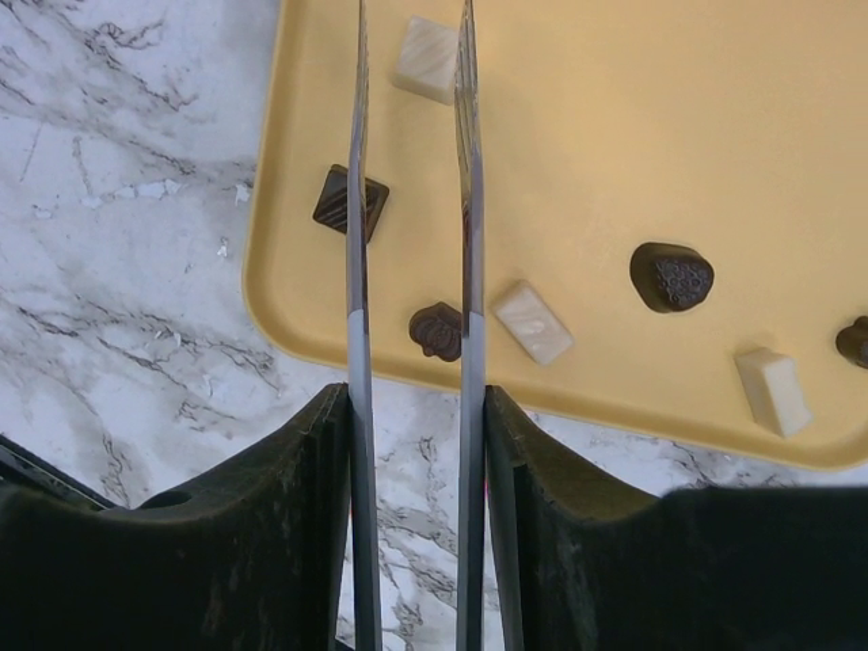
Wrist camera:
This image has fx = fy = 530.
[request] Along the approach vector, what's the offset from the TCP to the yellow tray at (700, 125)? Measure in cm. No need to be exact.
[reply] 13
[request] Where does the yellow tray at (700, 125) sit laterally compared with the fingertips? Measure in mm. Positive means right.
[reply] 119
